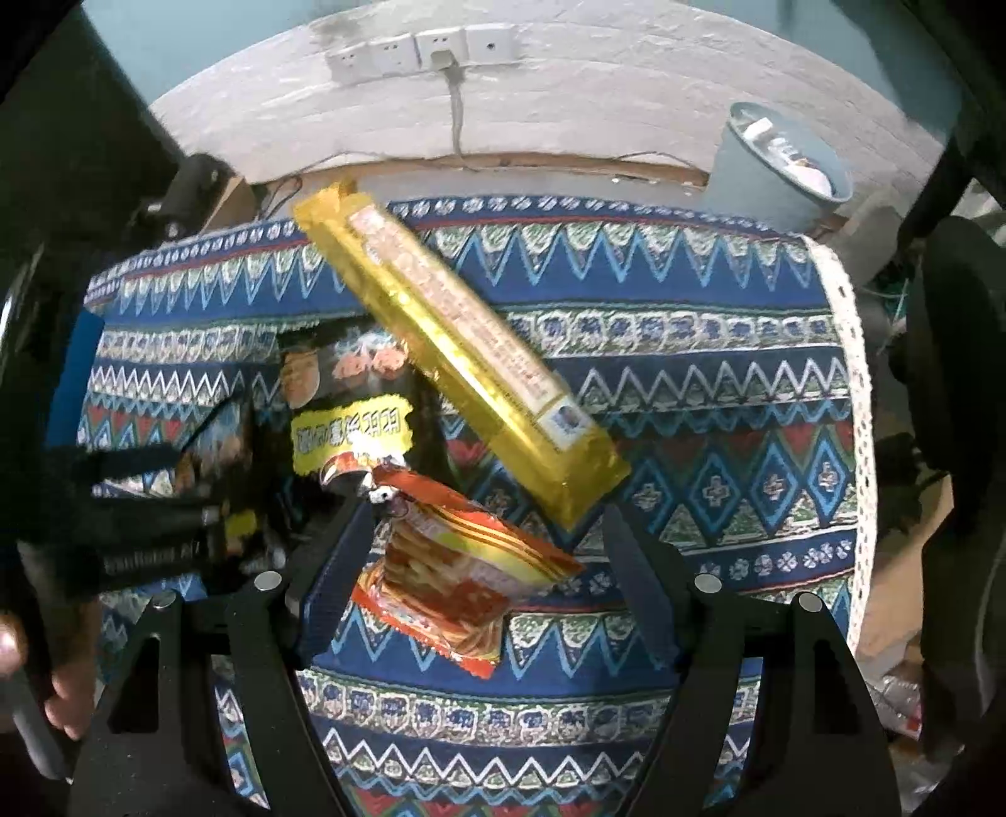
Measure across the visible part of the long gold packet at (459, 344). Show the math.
True size ≈ 4.2 cm
Endpoints: (425, 375), (496, 313)
Size in pixels = √((496 − 425)² + (375 − 313)²) = 94 px
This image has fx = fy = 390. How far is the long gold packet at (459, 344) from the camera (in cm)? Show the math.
Depth = focal length × true size ÷ size in pixels = 390 × 4.2 ÷ 94 = 17.4 cm
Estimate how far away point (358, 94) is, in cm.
54.0
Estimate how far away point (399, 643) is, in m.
0.168
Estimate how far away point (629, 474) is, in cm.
17.9
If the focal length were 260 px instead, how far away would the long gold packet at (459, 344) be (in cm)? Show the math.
Depth = focal length × true size ÷ size in pixels = 260 × 4.2 ÷ 94 = 11.6 cm
